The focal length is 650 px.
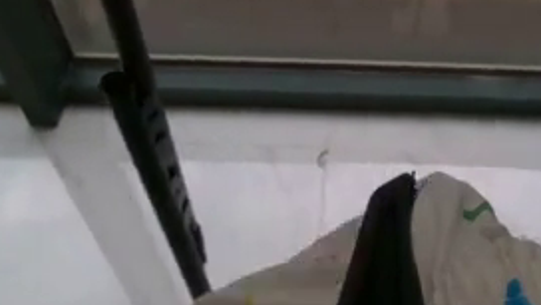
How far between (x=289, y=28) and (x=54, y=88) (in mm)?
521

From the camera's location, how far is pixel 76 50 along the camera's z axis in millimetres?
1534

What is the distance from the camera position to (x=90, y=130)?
147.3 cm

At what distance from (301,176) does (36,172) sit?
542 mm

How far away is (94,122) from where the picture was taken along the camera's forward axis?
4.871ft

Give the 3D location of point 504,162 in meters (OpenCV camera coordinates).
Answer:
(0.502, 0.019, 1.347)

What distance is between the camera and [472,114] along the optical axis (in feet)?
4.687

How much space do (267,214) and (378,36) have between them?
459mm

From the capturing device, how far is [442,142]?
4.558ft

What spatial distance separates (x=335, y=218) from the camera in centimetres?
128.5

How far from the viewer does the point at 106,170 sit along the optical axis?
1.401 metres

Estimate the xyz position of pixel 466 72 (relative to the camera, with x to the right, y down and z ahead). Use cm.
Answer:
(44.1, -18.1, 143.6)

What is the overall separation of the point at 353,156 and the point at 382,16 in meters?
0.301

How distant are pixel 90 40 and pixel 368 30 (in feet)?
2.003

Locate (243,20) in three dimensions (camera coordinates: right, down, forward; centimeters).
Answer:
(-5.3, -27.8, 142.7)

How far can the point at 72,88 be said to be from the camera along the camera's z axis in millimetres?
1496

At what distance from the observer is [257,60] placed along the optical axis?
148.8cm

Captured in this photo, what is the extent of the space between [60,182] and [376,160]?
65.2cm
